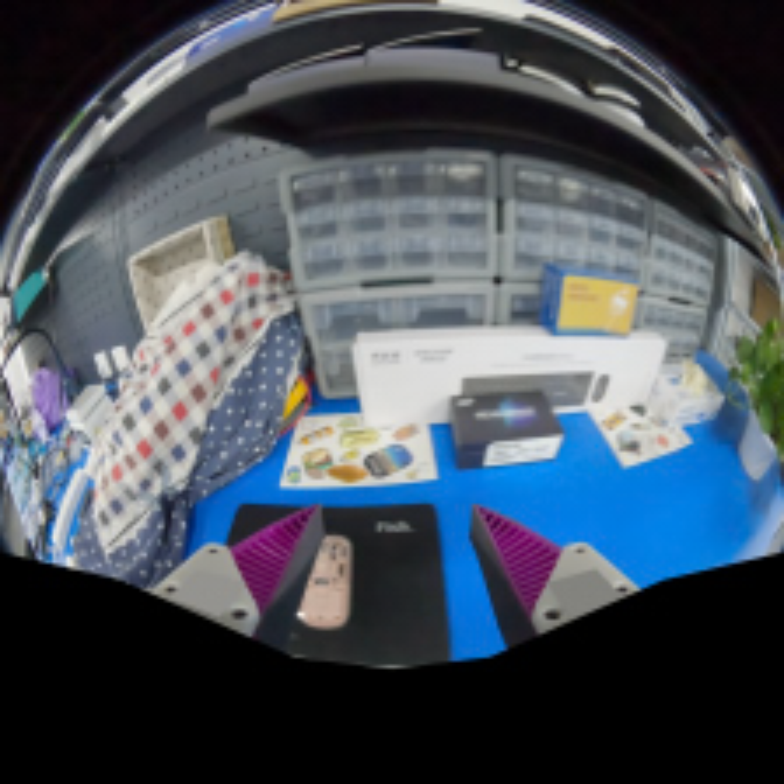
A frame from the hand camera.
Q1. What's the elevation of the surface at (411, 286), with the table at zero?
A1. 0.197 metres

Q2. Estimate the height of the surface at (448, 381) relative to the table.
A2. 0.080 metres

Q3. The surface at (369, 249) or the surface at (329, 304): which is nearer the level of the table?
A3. the surface at (329, 304)

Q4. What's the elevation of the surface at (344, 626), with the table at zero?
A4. 0.000 metres

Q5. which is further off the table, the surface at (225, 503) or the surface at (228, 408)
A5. the surface at (228, 408)

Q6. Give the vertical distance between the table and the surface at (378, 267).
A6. 0.227 metres

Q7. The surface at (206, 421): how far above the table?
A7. 0.101 metres

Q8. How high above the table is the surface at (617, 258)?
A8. 0.256 metres

